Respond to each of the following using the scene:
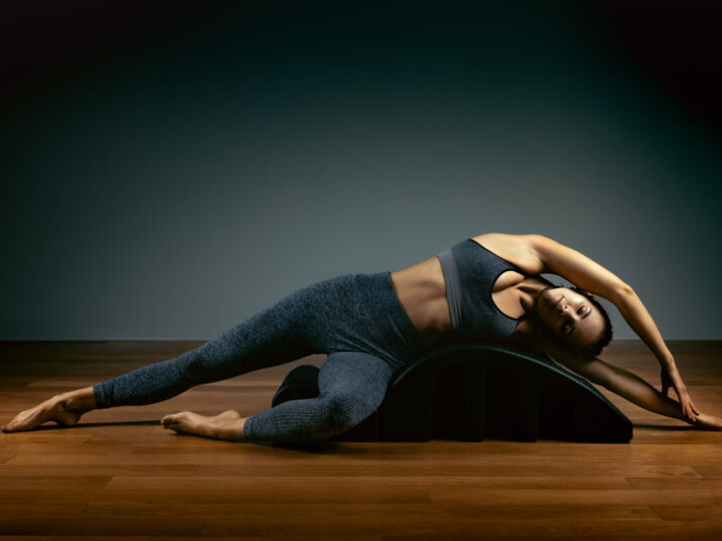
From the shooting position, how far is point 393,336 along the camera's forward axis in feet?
7.85

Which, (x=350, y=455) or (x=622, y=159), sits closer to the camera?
(x=350, y=455)

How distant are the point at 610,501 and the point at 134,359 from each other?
2.87 meters

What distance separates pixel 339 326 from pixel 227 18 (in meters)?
2.76

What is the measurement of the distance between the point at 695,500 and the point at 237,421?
1.45 m

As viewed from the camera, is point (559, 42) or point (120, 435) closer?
point (120, 435)

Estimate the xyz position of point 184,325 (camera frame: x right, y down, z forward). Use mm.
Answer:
(-1180, 366, 4465)

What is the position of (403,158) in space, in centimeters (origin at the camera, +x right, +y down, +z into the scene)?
(28, -73, 437)

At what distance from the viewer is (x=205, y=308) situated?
176 inches

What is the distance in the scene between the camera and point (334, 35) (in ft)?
14.2

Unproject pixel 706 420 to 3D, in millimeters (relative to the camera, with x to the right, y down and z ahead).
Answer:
(1274, 555, 2460)

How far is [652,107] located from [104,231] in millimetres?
3685

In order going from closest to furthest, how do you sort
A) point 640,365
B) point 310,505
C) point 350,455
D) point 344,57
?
point 310,505 < point 350,455 < point 640,365 < point 344,57

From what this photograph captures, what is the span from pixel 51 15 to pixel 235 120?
137 centimetres

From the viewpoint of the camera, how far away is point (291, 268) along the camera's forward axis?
175 inches

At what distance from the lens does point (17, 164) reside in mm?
4399

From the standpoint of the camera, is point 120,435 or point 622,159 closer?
point 120,435

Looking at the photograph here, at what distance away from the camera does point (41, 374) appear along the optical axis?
3489mm

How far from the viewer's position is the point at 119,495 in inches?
73.5

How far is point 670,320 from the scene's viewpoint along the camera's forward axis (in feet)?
14.7

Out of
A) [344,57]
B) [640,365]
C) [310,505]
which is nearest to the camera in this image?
[310,505]

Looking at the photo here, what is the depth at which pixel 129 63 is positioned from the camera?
4350 mm

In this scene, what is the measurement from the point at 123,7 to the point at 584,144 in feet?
10.3
